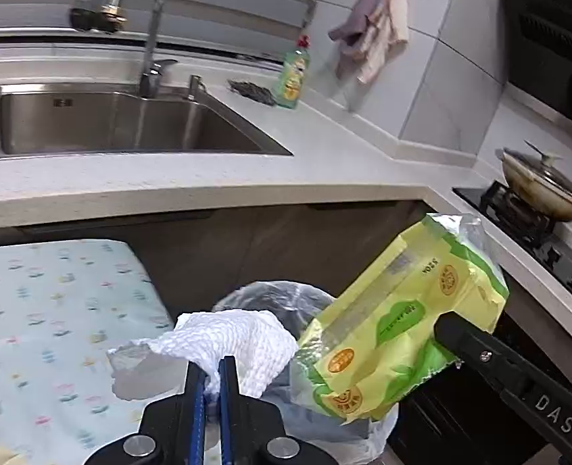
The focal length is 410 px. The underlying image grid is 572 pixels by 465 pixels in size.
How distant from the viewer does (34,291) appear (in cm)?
37.7

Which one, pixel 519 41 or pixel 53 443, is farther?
pixel 519 41

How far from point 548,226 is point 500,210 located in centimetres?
17.1

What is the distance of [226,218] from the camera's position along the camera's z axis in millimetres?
650

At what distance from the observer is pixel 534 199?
3.106 ft

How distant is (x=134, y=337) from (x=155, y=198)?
8.34 inches

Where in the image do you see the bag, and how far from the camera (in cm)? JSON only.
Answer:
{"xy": [402, 335], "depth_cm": 23.6}

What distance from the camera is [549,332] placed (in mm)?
764

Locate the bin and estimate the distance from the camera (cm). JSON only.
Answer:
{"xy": [263, 295], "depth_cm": 51.6}

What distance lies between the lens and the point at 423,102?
3.343 feet

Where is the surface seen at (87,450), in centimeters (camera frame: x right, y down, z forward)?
(-15.4, 17.6, 26.3)

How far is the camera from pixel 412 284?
0.827ft

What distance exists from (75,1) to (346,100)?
31.49 inches

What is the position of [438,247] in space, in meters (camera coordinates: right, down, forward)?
(0.099, 0.008, 0.249)

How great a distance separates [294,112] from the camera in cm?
111.5

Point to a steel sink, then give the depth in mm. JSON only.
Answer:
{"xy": [119, 124], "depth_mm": 904}

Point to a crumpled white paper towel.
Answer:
(237,344)

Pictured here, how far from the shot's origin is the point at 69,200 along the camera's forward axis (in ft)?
1.466

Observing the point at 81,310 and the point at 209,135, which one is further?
the point at 209,135

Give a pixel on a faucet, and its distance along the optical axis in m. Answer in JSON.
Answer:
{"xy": [152, 45], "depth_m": 0.816}

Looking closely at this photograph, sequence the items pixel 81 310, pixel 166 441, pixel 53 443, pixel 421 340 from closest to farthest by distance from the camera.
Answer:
pixel 166 441
pixel 421 340
pixel 53 443
pixel 81 310

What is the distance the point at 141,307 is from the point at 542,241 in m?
1.074

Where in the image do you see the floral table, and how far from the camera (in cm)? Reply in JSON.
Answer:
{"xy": [0, 308], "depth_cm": 33.9}
